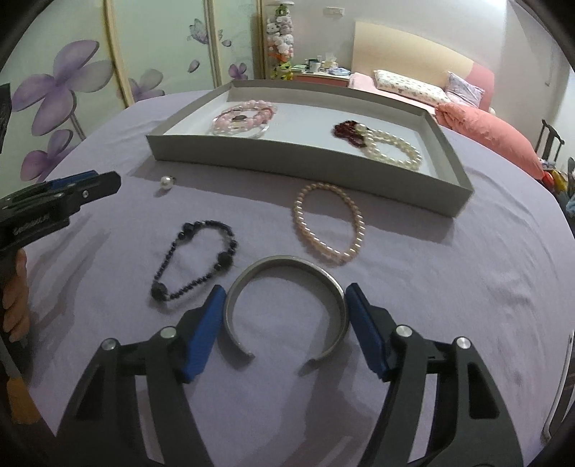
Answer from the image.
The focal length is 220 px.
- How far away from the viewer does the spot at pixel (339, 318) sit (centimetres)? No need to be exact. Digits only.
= 11
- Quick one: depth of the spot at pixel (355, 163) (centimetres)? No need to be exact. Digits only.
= 15
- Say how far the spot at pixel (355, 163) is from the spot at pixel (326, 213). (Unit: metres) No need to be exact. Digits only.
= 0.04
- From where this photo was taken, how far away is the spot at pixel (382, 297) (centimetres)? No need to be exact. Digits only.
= 12
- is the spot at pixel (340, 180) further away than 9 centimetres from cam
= Yep
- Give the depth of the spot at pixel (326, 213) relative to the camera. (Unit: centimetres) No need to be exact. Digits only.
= 16
